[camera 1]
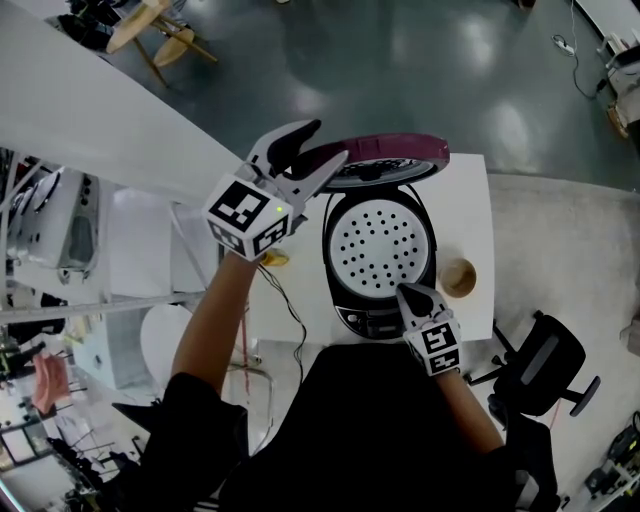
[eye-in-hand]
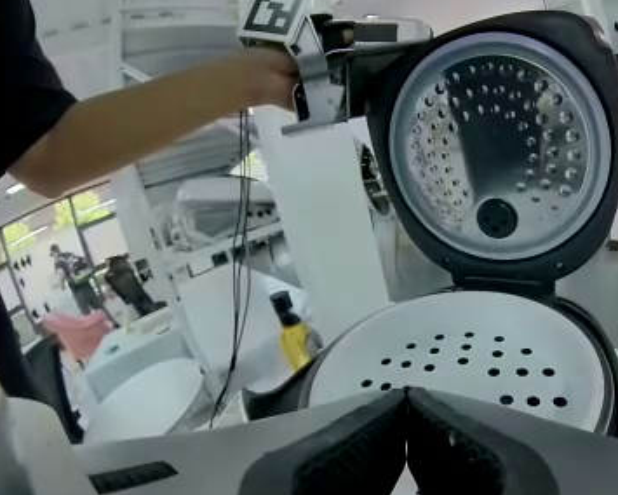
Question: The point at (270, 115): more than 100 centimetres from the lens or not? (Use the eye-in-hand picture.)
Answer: no

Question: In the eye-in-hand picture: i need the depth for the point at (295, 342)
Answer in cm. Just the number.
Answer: 42.6

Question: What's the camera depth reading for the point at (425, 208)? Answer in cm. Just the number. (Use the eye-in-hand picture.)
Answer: 29.6

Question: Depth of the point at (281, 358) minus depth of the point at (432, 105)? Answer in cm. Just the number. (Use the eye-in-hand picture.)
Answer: 88.8

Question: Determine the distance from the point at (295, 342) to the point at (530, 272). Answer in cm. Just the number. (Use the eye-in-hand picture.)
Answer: 35.8

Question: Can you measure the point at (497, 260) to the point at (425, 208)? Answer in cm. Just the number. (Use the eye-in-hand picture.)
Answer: 10.8

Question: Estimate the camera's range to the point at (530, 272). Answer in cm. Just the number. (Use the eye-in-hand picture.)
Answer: 20.3

